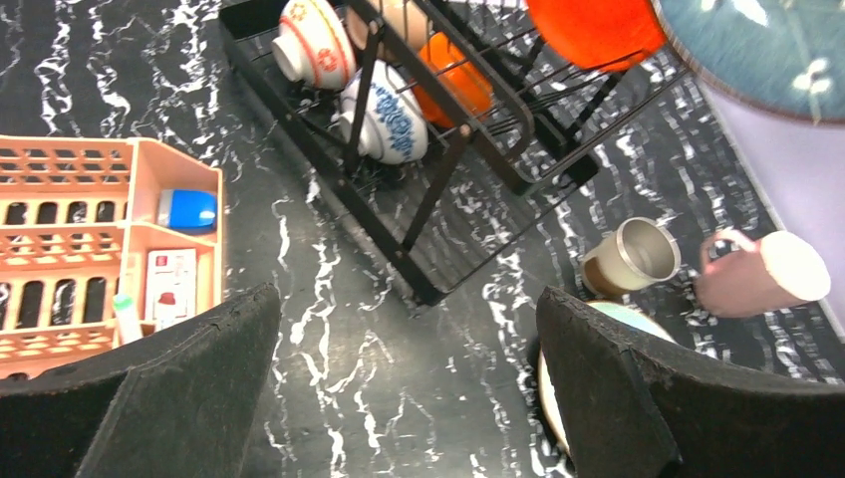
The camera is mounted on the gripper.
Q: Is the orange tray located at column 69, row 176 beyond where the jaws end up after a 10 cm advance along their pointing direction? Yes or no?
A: Yes
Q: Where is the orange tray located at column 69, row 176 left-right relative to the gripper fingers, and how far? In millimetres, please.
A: Left by 318 mm
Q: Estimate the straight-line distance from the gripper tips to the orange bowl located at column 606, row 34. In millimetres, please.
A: 300 mm
